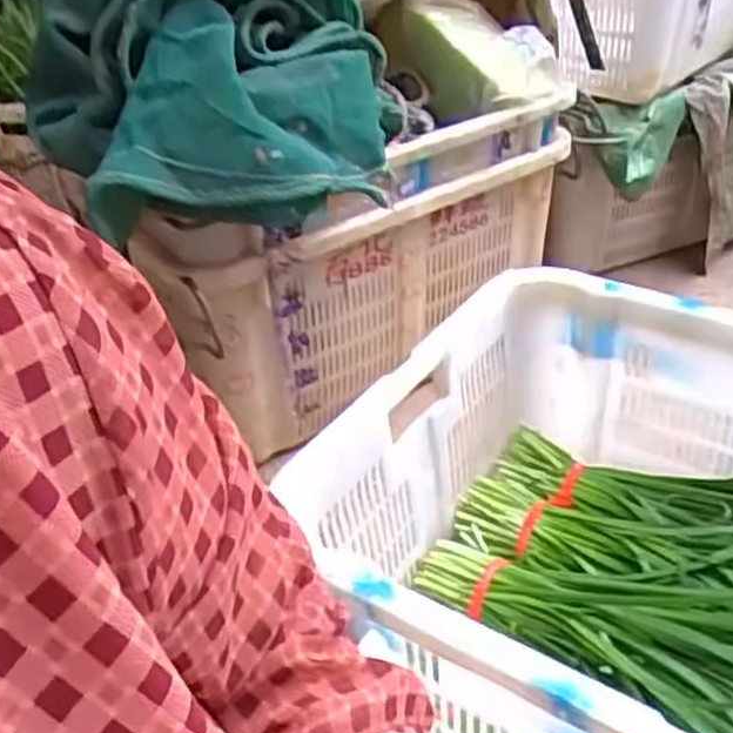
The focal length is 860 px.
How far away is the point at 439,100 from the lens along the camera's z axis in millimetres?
1374

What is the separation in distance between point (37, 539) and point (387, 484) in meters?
0.597

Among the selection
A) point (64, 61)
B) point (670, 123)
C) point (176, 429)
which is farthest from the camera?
point (670, 123)

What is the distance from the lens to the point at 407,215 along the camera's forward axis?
1180 millimetres

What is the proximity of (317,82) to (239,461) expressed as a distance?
807mm

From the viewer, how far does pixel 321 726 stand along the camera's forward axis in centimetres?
33.5

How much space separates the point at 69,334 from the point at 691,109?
150.6 centimetres

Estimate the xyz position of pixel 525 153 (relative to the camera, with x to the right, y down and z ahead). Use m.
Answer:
(0.242, -0.324, 1.284)

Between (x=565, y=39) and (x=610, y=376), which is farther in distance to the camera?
(x=565, y=39)

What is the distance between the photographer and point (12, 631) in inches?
8.42

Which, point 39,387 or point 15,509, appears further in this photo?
point 39,387

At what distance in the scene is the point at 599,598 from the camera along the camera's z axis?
30.12 inches

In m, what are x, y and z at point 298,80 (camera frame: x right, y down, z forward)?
(-0.082, -0.346, 1.026)

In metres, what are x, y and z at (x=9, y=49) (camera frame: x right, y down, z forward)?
(-0.742, -0.659, 1.780)

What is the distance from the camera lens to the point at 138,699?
22.8 centimetres

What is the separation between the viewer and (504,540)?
89.6 cm

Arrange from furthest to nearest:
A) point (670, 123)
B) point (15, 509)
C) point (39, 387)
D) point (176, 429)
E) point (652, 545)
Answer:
1. point (670, 123)
2. point (652, 545)
3. point (176, 429)
4. point (39, 387)
5. point (15, 509)

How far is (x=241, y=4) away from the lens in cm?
106.6

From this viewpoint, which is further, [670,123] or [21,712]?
[670,123]

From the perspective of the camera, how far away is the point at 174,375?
292 mm

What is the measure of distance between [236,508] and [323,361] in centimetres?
93.1

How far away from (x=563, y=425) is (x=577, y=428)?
16mm

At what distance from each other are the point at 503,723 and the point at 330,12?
0.932 meters
